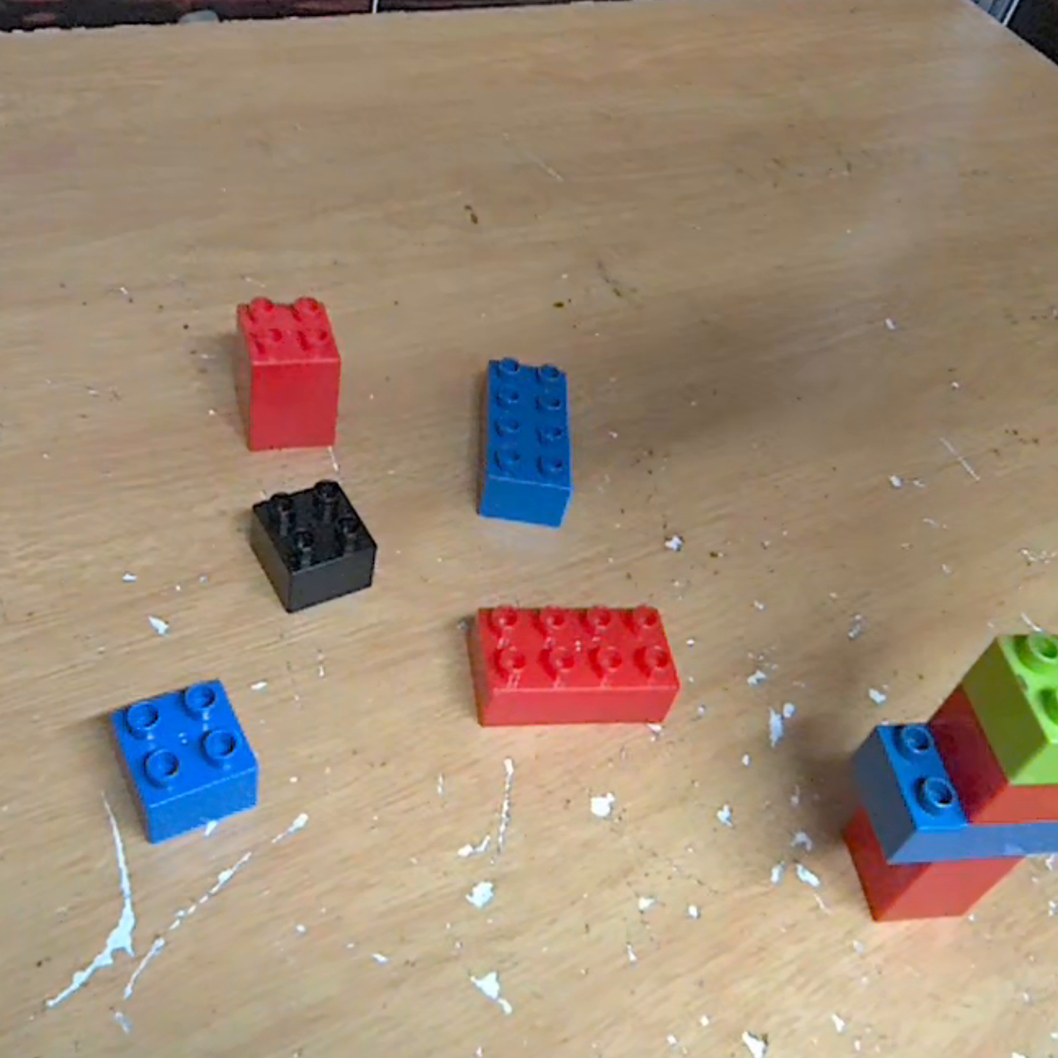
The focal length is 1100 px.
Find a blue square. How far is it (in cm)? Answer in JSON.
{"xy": [185, 748], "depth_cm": 30.4}
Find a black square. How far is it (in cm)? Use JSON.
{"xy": [316, 550], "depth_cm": 35.7}
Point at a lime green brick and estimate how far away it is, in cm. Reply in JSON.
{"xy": [1045, 694], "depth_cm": 27.7}
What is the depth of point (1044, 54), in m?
0.823
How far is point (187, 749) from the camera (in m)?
0.304
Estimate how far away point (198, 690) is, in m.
0.314
